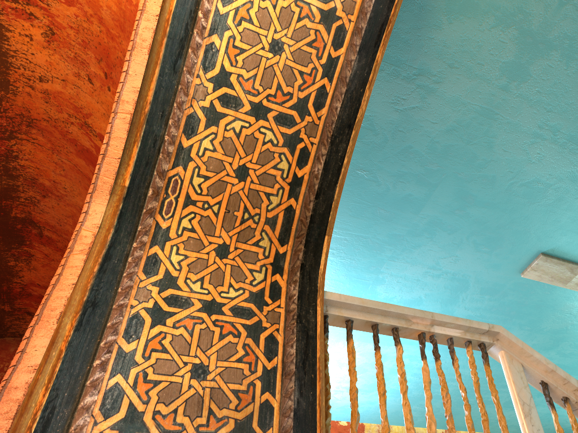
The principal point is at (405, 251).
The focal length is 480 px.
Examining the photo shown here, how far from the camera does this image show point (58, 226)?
471 centimetres

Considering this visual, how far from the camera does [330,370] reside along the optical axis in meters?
5.94

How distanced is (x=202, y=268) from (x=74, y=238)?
1.89 feet

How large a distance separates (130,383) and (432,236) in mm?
2961

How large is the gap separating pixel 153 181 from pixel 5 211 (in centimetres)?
327

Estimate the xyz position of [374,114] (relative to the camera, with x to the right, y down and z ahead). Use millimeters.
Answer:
(-237, -987, 3480)

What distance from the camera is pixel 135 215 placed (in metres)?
2.39

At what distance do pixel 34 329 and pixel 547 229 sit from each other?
3.96 meters

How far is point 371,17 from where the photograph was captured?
2.69 m

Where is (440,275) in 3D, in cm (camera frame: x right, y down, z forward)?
(37, 26, 491)

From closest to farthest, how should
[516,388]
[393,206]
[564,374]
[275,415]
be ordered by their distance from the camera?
[275,415] < [516,388] < [564,374] < [393,206]

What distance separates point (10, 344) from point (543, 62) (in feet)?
21.8

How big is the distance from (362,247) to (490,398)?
12.8ft

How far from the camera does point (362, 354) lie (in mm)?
5781

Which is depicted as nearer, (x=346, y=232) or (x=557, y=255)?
(x=346, y=232)

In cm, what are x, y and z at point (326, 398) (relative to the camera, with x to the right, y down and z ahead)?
(-38, 74, 240)

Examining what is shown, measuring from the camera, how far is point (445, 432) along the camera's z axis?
25.8 ft

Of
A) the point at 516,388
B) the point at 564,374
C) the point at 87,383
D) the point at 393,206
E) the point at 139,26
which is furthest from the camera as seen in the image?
the point at 393,206

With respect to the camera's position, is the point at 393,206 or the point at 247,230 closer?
the point at 247,230

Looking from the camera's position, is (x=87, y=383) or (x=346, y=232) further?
(x=346, y=232)

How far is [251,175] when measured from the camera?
2.65 metres

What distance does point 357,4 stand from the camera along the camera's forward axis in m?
2.65

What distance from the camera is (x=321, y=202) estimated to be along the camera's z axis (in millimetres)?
2828
